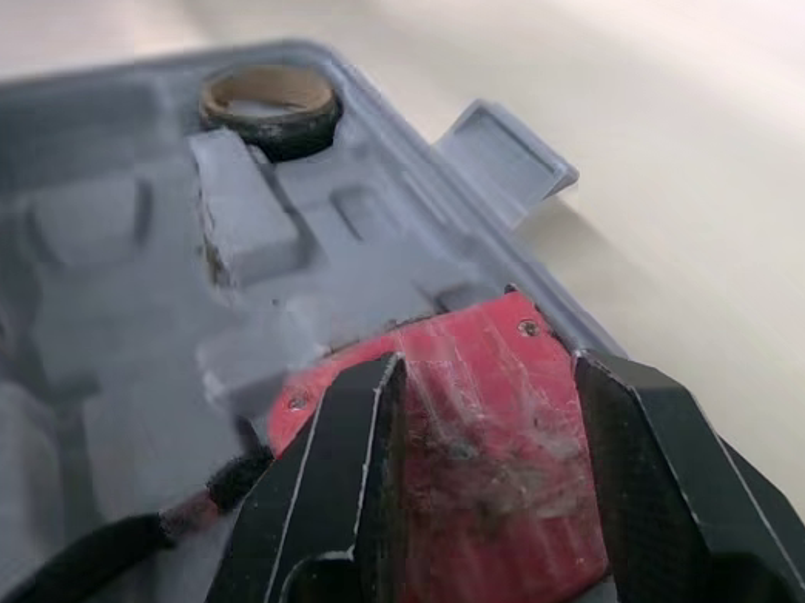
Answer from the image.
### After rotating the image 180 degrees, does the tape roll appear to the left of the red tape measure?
no

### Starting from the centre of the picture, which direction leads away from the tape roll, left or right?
right

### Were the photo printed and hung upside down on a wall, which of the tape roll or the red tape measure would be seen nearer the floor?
the tape roll

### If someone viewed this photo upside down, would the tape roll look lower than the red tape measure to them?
yes

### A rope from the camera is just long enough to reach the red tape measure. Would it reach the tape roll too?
no

